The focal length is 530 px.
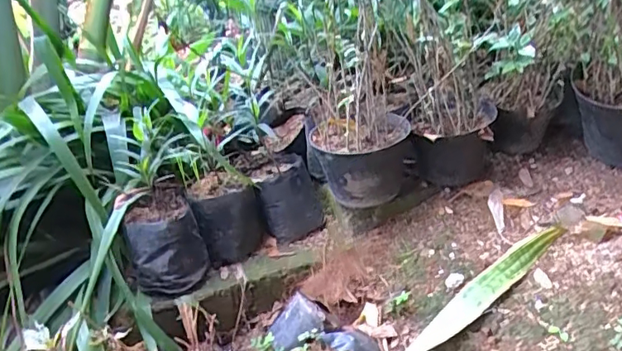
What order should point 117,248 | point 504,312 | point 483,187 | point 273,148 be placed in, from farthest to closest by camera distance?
point 273,148
point 483,187
point 117,248
point 504,312

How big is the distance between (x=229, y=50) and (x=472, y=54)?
52.6 cm

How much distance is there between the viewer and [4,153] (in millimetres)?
968

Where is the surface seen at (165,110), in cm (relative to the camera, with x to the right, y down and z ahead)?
(-28.4, -12.6, 103.4)

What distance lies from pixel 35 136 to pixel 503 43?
85.2cm

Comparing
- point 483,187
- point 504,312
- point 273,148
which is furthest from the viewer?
point 273,148

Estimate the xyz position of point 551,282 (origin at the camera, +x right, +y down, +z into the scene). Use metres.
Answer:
(0.361, 0.161, 0.799)

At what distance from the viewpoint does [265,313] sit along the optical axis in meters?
0.96

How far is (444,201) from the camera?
3.249ft

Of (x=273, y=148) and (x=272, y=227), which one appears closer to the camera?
(x=272, y=227)

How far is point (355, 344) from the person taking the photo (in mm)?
766

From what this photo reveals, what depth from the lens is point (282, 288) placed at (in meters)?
0.96

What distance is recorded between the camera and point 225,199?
3.150 ft

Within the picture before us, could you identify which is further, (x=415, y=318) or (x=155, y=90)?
(x=155, y=90)

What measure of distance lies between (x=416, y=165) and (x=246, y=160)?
0.38 metres

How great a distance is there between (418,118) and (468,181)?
0.514ft

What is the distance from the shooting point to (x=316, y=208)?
1.05 metres

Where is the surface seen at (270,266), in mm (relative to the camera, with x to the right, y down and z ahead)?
(-75, 167, 979)

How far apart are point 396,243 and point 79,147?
0.59 meters

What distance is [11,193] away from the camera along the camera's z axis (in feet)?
2.85

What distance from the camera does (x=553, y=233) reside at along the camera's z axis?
881mm

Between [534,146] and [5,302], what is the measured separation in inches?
39.75
